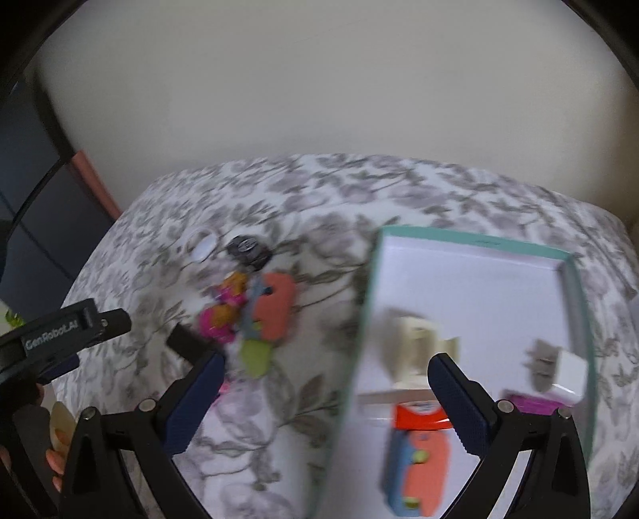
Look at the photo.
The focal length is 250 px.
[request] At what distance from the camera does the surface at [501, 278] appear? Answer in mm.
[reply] Around 203 mm.
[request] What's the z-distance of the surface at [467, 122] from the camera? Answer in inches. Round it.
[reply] Around 11 in.
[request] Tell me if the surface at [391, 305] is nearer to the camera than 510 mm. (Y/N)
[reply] Y.
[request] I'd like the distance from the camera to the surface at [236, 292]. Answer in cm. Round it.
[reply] Around 24 cm.
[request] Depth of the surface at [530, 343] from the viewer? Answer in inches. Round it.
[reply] Around 6 in.
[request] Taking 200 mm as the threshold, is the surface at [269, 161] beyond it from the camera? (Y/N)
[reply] Y.
